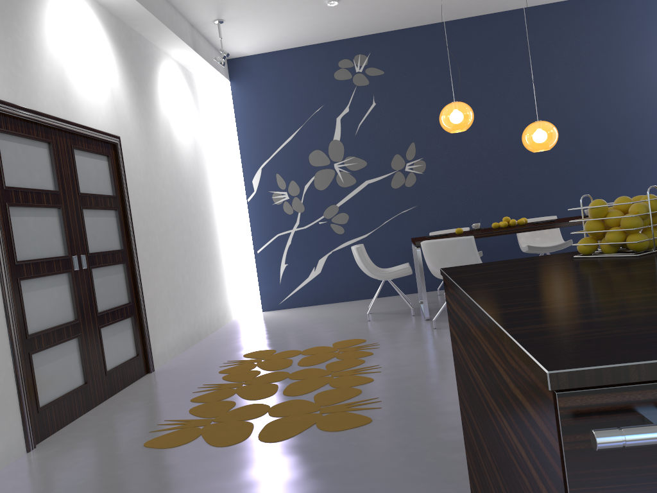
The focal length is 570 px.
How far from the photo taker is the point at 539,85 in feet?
24.1

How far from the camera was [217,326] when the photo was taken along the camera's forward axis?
6832 mm

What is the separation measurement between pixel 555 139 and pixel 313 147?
10.4 ft

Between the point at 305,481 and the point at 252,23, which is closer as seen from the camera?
the point at 305,481

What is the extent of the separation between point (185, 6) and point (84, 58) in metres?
1.78

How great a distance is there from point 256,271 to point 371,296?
5.64ft

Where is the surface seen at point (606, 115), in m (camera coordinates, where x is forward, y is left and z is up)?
(7.29, -3.56, 1.67)

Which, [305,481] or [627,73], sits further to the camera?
[627,73]

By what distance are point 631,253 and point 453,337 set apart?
55cm

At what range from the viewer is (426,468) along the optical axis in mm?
2343

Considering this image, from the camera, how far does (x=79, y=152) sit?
4.30 metres

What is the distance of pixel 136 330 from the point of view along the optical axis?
479 cm

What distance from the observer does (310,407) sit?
11.0 ft

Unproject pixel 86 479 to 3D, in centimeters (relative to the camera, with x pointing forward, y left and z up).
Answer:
(272, 115, -111)

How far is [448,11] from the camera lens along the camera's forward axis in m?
7.09

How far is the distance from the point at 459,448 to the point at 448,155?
18.2 ft

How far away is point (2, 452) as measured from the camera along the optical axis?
3.04 metres

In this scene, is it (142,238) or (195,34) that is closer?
(142,238)

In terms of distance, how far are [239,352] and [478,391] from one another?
4.24 meters

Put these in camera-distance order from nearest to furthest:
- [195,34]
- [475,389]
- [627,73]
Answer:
[475,389] < [195,34] < [627,73]

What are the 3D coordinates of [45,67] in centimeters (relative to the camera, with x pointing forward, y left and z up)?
(393, 196, 123)

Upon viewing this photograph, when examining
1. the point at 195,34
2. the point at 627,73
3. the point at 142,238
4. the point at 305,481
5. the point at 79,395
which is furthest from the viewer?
the point at 627,73

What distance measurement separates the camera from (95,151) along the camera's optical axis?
177 inches
